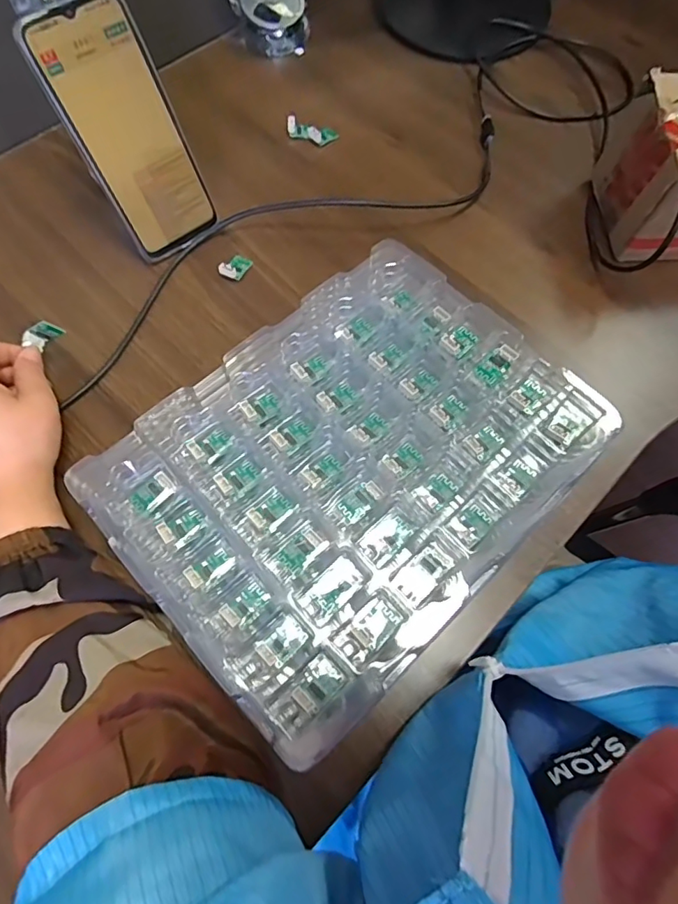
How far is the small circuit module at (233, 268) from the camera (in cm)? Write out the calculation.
Opposite edges: (243, 256), (225, 279)
Physical size ≈ 2.4 cm
Size in pixels = √((243 - 225)² + (279 - 256)²) = 29 px
Focal length ≈ 510 px
Depth = focal length · physical size / size in pixels = 510 · 2.4 / 29 = 42.2 cm
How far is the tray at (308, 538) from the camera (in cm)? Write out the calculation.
Opposite edges: (206, 668), (567, 369)
Physical size ≈ 31.1 cm
Size in pixels = √((567 - 206)² + (668 - 369)²) = 469 px
Depth = focal length · physical size / size in pixels = 510 · 31.1 / 469 = 33.8 cm
